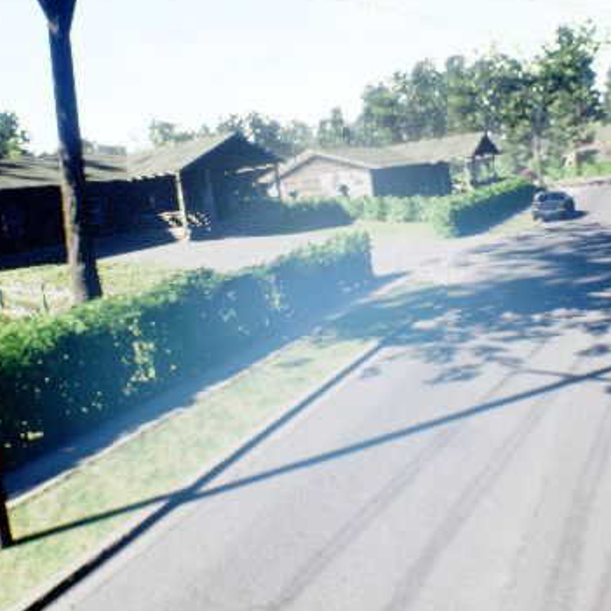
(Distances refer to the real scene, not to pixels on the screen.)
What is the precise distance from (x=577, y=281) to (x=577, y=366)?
724 cm

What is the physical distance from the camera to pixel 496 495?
702 centimetres

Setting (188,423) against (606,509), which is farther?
(188,423)

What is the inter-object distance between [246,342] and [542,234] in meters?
18.4

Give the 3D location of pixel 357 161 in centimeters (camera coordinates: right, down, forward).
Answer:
(426, -1178, 4353)

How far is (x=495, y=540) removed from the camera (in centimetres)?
626

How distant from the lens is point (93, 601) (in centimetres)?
646

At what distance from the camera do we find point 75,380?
34.8ft

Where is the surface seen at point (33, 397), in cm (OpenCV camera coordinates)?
(-459, 148, 1010)

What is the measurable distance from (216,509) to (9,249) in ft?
89.0

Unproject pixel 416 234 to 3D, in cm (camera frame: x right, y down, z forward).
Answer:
(649, -425, 3166)

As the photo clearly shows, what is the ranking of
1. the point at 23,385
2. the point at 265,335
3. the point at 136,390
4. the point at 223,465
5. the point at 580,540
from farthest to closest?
1. the point at 265,335
2. the point at 136,390
3. the point at 23,385
4. the point at 223,465
5. the point at 580,540

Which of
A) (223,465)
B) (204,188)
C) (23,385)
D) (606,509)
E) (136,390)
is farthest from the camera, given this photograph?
(204,188)

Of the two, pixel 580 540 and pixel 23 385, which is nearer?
pixel 580 540

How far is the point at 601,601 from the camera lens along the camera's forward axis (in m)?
5.27

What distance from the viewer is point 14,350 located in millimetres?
9695

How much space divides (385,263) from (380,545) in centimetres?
1841

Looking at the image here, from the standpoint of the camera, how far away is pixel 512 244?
980 inches

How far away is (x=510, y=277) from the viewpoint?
1834 centimetres

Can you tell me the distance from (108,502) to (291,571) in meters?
3.07

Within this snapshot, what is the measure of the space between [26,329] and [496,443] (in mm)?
8172

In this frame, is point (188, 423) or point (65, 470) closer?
point (65, 470)

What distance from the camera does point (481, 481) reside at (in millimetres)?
7351
